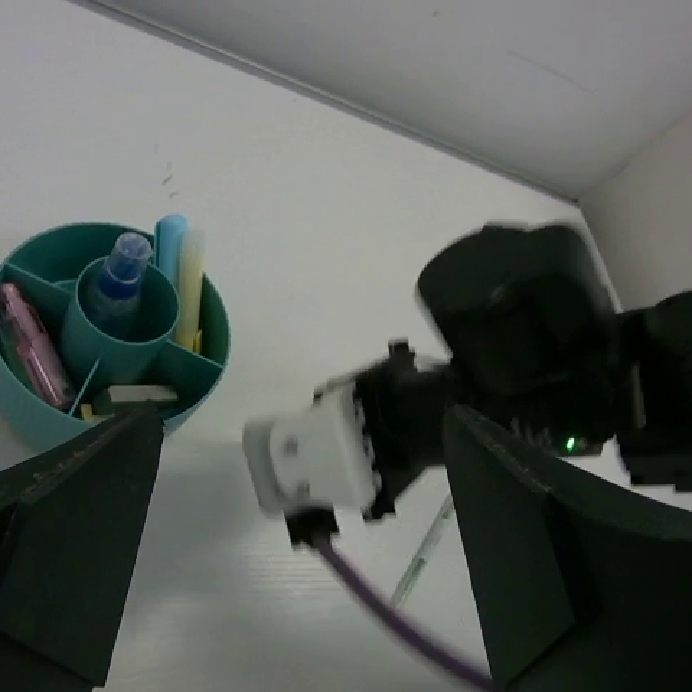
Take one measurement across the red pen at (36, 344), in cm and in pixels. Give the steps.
Real span ~ 1.9 cm
Opposite edges: (18, 353), (49, 339)
Span in pixels = sqrt((49 - 18)**2 + (353 - 339)**2) = 34 px
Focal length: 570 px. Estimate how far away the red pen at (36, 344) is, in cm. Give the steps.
Depth = focal length * real span / span in pixels = 570 * 1.9 / 34 = 31.9 cm
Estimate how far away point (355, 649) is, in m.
0.427
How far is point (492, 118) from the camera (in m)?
0.900
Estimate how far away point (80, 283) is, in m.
0.324
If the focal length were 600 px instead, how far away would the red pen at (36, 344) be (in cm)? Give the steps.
Depth = focal length * real span / span in pixels = 600 * 1.9 / 34 = 33.5 cm
